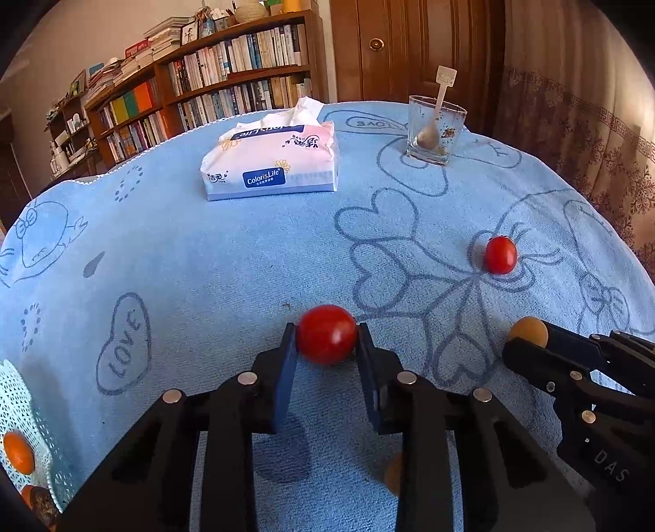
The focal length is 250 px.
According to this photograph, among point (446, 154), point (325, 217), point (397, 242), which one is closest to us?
point (397, 242)

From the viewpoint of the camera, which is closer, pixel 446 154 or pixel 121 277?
pixel 121 277

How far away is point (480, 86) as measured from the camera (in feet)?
2.705

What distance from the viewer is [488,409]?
2.23 inches

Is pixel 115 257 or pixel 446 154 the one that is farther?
pixel 446 154

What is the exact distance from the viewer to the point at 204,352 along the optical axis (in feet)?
0.426

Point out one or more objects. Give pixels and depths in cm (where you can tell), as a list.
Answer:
- brown fruit [528, 330]: 10.0 cm
- tissue pack [272, 166]: 20.1 cm
- white lattice basket [19, 401]
- red tomato [326, 334]: 11.1 cm
- spoon [434, 131]: 23.7 cm
- towel [500, 255]: 14.5 cm

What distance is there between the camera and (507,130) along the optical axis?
75.3 cm

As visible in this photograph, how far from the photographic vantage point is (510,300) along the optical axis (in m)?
0.138

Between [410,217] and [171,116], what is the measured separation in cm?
145.8

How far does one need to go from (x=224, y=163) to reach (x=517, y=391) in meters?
0.280

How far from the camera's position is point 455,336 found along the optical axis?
0.420ft

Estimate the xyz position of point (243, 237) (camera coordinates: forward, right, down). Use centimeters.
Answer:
(18.8, -6.3, -2.4)

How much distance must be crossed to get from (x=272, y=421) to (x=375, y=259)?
4.94 inches

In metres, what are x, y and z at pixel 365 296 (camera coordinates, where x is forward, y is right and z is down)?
(0.150, 0.024, 0.017)

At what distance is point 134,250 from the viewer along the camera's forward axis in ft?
0.615

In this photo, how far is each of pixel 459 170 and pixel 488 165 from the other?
6.0 centimetres

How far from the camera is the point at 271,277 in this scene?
163 millimetres
